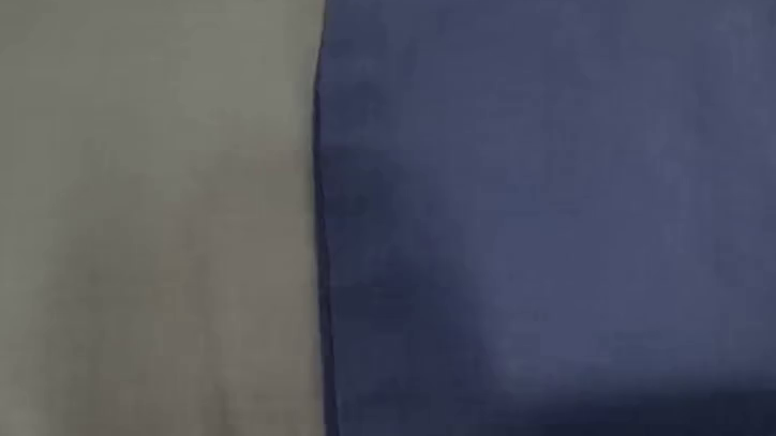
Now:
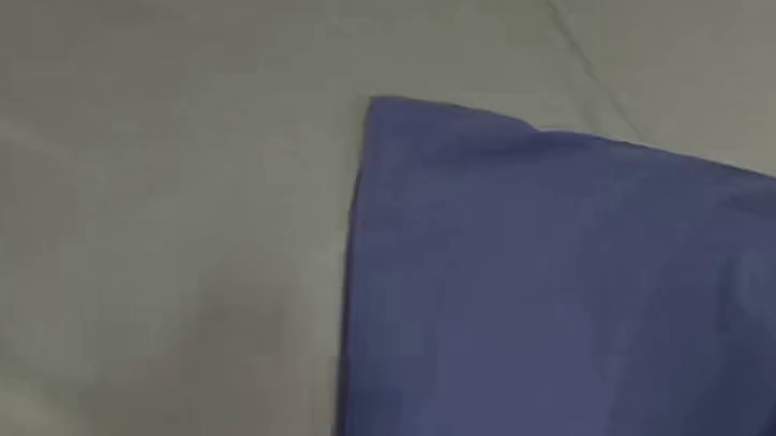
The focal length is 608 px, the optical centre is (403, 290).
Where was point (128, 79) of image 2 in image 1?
out of view
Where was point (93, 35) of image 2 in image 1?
out of view
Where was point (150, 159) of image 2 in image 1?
out of view
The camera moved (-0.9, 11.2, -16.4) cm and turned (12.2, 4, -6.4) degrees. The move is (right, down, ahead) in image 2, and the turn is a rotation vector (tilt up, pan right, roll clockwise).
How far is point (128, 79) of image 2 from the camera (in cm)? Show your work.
Match in image 1: out of view, so can't triangulate
Depth ≈ 31.1 cm
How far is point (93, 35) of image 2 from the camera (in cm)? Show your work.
Match in image 1: out of view, so can't triangulate
Depth ≈ 32.7 cm
